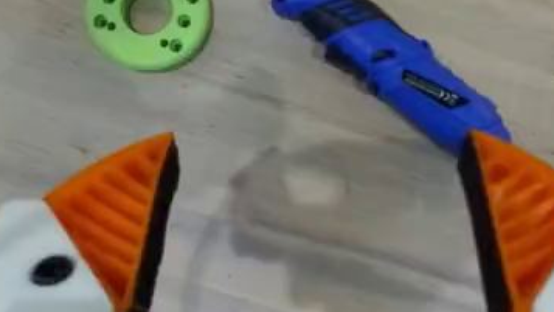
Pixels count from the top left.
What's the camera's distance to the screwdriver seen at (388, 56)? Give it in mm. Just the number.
394
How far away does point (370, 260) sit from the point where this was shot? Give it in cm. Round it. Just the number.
44
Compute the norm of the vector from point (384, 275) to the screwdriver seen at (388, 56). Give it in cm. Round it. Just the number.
17
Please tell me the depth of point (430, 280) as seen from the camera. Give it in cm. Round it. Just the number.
44
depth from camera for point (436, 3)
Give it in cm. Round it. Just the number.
44
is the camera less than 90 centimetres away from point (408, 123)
Yes
